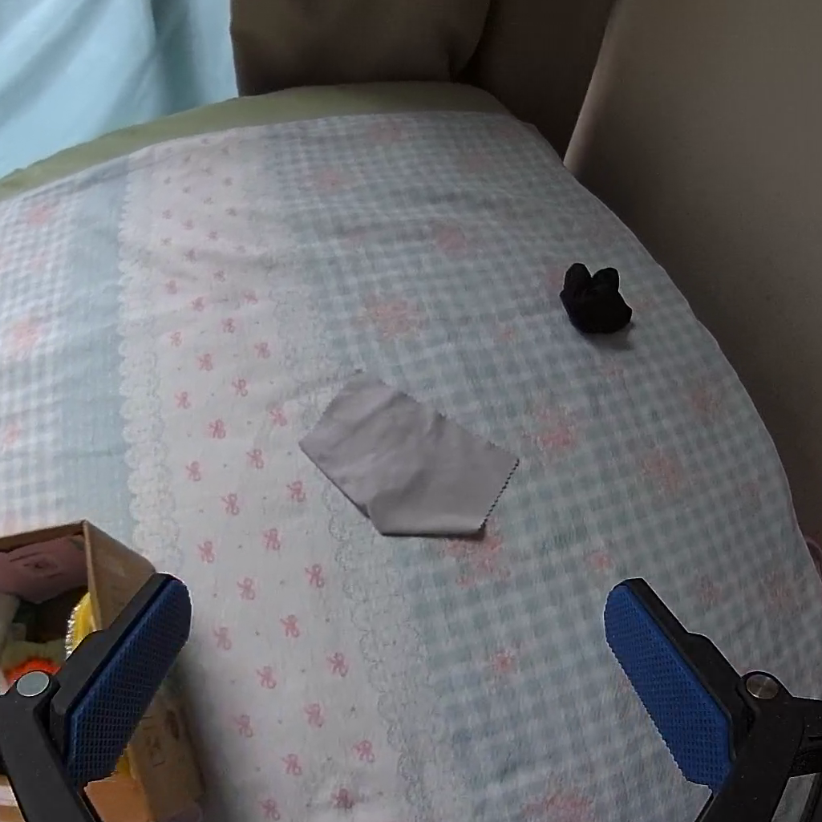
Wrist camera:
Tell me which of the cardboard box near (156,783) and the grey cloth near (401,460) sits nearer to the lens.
The cardboard box sits closer.
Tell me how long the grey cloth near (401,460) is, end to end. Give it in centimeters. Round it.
It comes to about 14 centimeters.
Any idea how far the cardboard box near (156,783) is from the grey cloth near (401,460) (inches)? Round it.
roughly 10 inches
